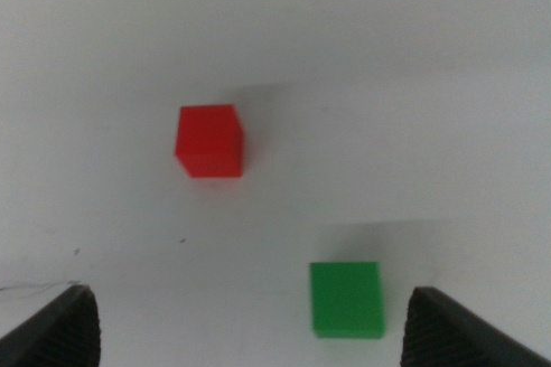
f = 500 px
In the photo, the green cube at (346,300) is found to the right of the gripper.
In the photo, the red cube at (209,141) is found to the left of the gripper.
